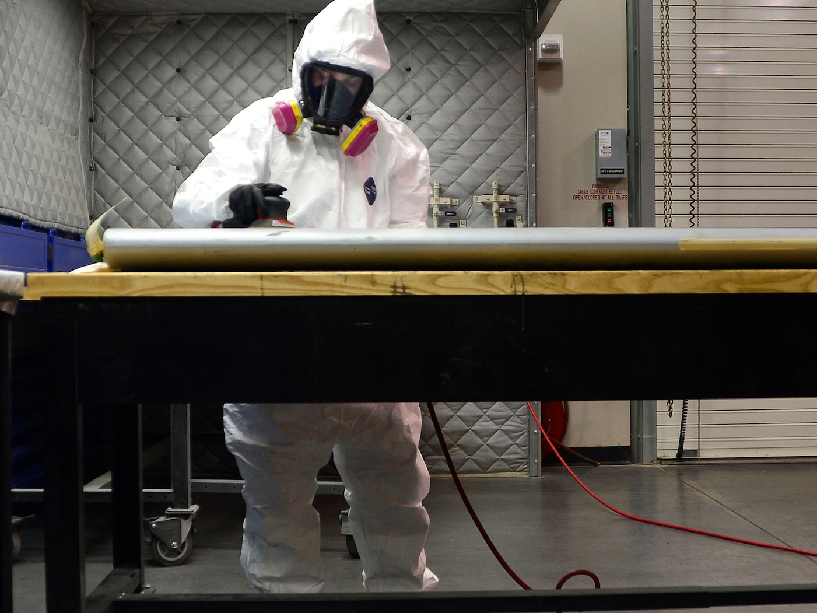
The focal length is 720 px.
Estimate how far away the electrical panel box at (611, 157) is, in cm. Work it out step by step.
Edge pixels: (611, 128), (611, 179)
Physical size ~ 24.5 cm
Size in the image = 179 - 128 = 51 px
Depth = focal length * physical size / size in the image = 720 * 24.5 / 51 = 345.9 cm
